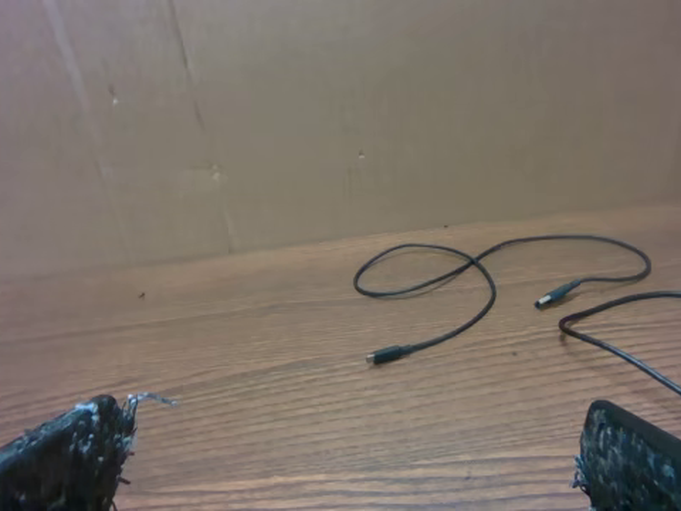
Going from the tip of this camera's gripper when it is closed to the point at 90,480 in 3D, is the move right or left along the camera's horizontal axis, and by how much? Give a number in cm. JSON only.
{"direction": "left", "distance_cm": 4.8}

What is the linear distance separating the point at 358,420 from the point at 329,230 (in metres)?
0.34

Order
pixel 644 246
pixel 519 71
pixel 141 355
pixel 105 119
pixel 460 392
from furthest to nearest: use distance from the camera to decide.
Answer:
pixel 105 119 > pixel 519 71 > pixel 644 246 > pixel 141 355 > pixel 460 392

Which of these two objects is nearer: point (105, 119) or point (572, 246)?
point (572, 246)

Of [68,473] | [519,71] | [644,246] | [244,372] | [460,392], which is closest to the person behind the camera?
[68,473]

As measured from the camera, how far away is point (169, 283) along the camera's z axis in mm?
597

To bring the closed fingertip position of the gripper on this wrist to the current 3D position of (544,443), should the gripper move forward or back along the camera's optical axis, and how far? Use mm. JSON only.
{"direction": "forward", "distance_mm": 200}

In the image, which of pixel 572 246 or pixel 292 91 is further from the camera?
pixel 292 91

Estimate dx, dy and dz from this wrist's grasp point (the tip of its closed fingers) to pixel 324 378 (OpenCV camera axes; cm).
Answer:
(-1.7, 6.9, 29.4)

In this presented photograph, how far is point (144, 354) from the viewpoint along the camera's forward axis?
0.46 metres

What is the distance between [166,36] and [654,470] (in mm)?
611

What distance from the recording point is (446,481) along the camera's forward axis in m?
0.28

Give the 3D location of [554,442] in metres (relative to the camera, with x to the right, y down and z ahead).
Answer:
(0.140, 0.122, 0.295)

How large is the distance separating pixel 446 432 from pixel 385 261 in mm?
269

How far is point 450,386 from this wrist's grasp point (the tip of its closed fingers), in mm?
282

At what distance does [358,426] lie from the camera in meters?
0.34

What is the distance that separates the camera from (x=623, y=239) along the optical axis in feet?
1.71

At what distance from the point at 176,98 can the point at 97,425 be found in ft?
1.84

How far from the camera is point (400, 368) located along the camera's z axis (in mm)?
384

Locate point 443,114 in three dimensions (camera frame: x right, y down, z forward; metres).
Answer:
(0.129, -0.176, 0.569)

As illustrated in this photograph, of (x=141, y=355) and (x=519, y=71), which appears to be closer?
(x=141, y=355)

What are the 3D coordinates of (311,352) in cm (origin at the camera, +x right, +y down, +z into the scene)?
(-2.6, 8.8, 42.2)

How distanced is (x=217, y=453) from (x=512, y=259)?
0.37 meters

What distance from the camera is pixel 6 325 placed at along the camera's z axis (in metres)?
0.56

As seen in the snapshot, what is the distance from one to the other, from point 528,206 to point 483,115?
0.14 m

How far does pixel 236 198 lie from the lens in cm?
62.3

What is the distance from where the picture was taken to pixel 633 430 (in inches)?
3.02
